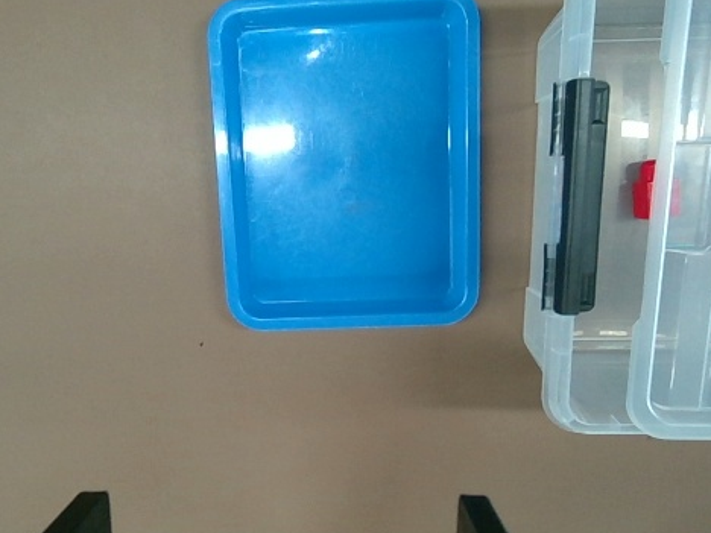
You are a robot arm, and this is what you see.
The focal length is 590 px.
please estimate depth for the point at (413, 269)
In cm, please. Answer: 64.3 cm
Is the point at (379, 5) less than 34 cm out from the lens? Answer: no
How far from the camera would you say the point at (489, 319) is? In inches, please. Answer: 25.6 in
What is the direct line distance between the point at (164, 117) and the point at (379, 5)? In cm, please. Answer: 24.4 cm
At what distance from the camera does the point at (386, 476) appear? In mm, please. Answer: 673 mm
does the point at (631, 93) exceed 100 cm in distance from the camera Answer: no
